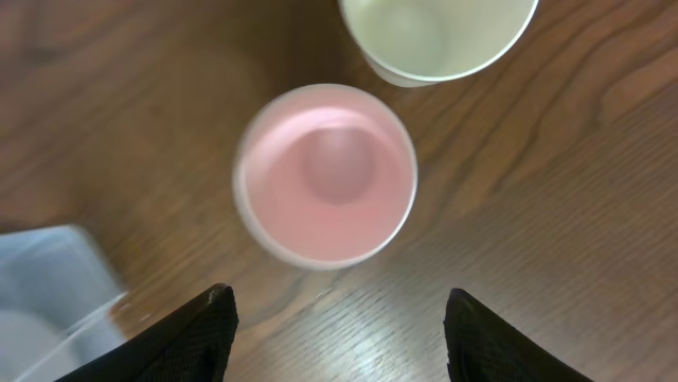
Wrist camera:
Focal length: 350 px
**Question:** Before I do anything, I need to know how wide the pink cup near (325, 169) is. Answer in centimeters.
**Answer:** Approximately 8 cm.

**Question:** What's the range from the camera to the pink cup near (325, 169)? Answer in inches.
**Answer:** 9 in, roughly.

